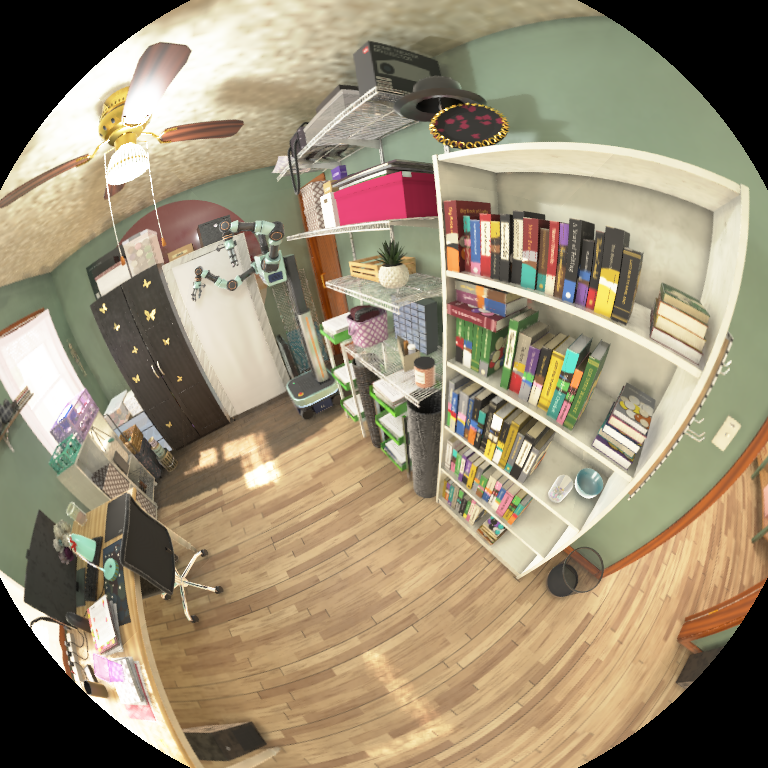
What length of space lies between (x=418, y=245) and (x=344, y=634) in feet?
7.030

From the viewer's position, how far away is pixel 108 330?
1294 mm

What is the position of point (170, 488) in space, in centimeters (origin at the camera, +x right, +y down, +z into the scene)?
(-206.2, 100.9, 175.9)

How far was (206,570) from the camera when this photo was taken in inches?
46.72

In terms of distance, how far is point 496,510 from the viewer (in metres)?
1.039

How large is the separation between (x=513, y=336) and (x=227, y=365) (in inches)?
94.47

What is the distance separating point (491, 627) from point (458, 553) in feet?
1.704

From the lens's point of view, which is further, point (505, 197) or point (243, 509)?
point (243, 509)

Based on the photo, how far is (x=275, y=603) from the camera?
1066mm

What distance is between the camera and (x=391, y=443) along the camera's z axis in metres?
1.823

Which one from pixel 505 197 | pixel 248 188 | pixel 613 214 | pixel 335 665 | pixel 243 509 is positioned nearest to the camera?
pixel 613 214

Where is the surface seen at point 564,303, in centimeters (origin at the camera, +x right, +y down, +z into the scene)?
(39.8, -17.7, 45.6)

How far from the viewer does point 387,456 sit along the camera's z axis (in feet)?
6.385

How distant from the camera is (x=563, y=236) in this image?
396 millimetres

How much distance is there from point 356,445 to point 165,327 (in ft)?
6.558

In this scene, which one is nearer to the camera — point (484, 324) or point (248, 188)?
point (484, 324)

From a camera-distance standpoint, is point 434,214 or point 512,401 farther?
point 434,214

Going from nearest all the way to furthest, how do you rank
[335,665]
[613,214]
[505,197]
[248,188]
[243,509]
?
[613,214]
[505,197]
[335,665]
[243,509]
[248,188]

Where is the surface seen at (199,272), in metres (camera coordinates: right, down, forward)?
(-1.426, -0.862, 1.519)

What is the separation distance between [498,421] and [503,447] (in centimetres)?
11.7

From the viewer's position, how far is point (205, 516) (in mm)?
1554

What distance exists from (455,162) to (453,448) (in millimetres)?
1158

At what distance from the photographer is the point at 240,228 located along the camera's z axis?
1102 mm
